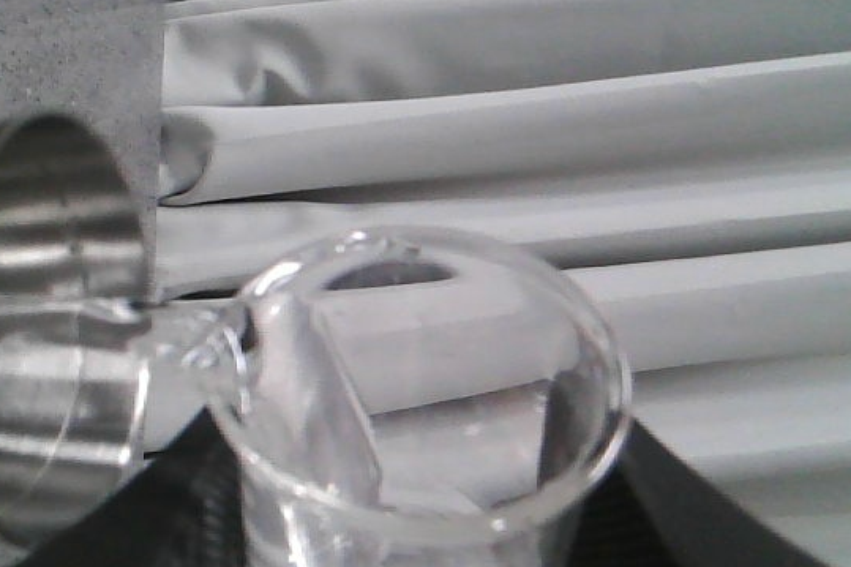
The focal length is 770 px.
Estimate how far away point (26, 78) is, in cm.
47.9
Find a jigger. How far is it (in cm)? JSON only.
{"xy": [24, 397], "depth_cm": 9.7}
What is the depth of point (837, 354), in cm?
59.5
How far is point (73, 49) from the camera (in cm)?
54.5
